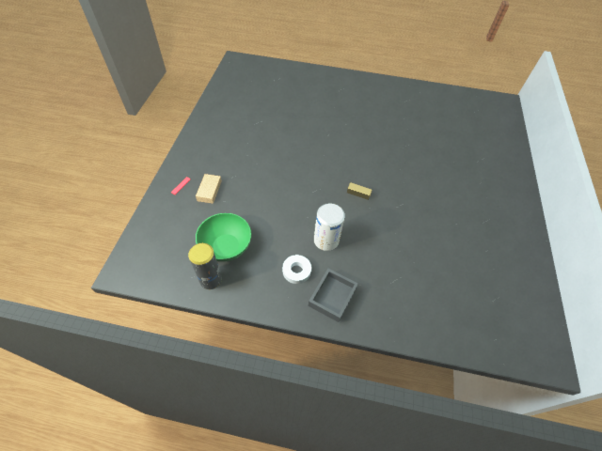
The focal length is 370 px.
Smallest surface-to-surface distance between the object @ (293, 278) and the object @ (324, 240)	0.05 m
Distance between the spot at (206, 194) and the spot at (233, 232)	0.14 m
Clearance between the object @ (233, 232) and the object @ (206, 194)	0.08 m
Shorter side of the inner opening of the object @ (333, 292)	0.07 m
